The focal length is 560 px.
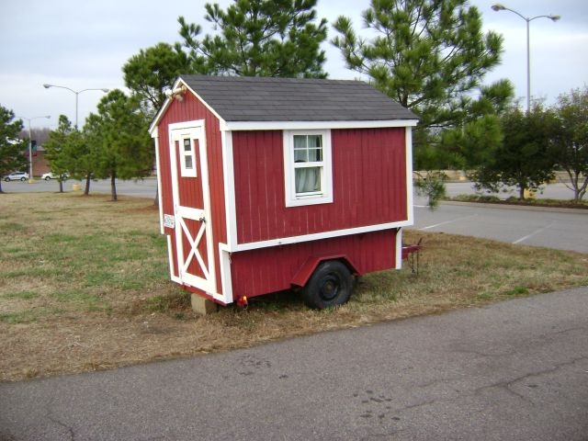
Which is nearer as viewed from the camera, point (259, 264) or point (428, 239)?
point (259, 264)

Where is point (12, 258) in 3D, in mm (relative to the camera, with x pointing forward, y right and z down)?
(11250, -5621, 761)

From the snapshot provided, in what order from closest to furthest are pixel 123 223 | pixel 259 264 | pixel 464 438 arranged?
pixel 464 438 → pixel 259 264 → pixel 123 223

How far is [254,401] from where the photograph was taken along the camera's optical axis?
4562 mm

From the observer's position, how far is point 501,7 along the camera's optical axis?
23.8 m

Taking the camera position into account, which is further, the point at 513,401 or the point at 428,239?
the point at 428,239

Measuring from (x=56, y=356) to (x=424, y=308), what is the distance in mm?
4286

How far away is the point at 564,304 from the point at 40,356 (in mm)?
6193

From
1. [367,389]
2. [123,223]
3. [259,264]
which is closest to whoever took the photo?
[367,389]

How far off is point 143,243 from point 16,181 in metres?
55.9

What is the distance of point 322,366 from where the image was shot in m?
5.27

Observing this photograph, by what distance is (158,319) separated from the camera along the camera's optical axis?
23.2ft

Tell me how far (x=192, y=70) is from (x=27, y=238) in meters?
6.08

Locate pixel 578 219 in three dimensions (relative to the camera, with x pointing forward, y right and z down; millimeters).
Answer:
(15734, 7938, -38)

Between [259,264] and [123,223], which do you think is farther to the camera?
[123,223]

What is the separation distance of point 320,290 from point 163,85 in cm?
1377

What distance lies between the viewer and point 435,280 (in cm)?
861

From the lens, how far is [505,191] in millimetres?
20578

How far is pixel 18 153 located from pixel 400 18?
105ft

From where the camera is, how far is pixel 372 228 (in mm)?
7562

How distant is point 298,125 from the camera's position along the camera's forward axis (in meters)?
6.70

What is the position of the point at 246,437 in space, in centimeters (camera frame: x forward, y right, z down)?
(397, -33, 153)

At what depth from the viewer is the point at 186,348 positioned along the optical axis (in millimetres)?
5805
